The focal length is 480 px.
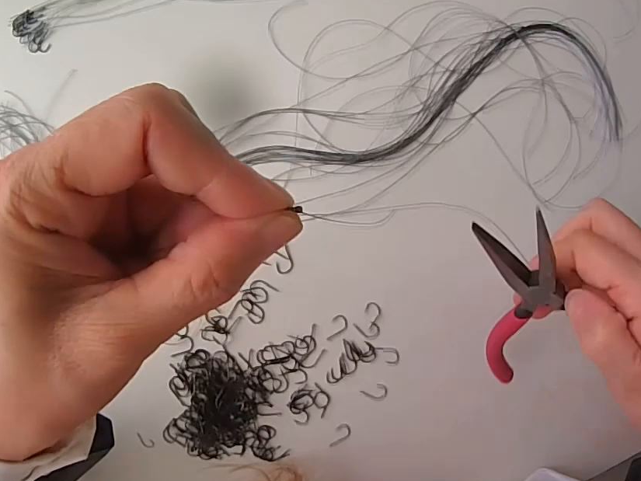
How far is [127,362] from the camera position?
4.04 inches

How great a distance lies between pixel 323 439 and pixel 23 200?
0.219 meters

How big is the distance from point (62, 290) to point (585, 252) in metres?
0.181

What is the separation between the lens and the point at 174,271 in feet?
0.344

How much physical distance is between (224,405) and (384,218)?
0.135 meters

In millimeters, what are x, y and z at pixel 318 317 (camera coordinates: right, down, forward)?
(-1, 41, 257)

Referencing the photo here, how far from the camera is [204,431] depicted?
244mm

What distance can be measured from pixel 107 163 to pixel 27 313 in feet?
0.130

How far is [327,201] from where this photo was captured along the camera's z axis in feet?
0.849

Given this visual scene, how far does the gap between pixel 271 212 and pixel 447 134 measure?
19.0cm

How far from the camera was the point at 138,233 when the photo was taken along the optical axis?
0.122 meters

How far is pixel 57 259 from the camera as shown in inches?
3.75

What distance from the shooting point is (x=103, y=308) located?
100 mm

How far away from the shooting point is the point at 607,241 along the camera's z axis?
17.5 centimetres

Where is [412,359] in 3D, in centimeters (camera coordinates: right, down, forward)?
(5.3, 6.6, 26.3)

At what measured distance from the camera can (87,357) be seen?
99 mm

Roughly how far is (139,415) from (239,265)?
0.596ft

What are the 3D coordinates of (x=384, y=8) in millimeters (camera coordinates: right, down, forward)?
(43, -141, 268)
